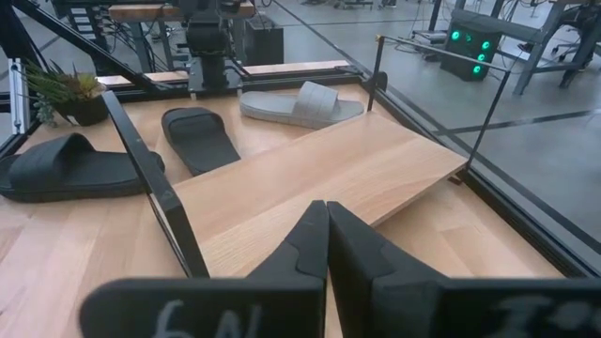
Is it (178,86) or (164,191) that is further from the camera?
(178,86)

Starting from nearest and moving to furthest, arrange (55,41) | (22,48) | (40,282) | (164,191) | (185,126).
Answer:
(164,191)
(40,282)
(185,126)
(22,48)
(55,41)

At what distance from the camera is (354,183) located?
39.4 centimetres

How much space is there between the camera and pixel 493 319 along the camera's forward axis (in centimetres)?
3.6

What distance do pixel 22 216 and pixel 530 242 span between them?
25.48 inches

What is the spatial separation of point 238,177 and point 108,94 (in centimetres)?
17.4

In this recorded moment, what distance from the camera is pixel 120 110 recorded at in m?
0.26

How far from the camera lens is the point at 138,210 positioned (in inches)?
16.14

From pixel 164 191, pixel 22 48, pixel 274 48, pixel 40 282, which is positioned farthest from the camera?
pixel 274 48

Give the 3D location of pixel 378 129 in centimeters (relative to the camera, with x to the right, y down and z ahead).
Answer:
(13.3, -6.5, 50.9)

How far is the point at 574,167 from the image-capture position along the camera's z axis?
2055 millimetres

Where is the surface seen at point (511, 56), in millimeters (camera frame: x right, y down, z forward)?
(2158, -1133, 3089)

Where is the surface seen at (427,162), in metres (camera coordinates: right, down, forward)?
(0.183, -0.008, 0.434)

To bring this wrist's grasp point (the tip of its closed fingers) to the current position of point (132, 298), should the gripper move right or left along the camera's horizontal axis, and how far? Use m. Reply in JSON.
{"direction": "left", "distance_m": 0.029}

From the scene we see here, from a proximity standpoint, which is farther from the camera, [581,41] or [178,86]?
[581,41]

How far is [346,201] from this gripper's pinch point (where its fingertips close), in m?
0.26

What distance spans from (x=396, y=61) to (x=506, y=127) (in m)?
1.62

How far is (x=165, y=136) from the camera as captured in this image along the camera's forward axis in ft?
1.84

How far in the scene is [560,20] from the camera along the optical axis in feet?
9.24

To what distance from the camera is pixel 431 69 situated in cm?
347.8

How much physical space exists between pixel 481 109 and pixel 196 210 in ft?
9.77

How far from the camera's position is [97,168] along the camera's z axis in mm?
441

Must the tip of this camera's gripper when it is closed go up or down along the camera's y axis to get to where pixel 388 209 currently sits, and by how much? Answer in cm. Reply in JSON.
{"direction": "down", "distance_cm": 2.9}

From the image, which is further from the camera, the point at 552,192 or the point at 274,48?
the point at 274,48

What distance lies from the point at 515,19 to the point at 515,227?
401.2 centimetres

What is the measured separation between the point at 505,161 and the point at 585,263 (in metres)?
2.11

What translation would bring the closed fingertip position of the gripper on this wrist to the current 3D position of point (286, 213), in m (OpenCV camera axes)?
(-0.024, 0.033, 0.240)
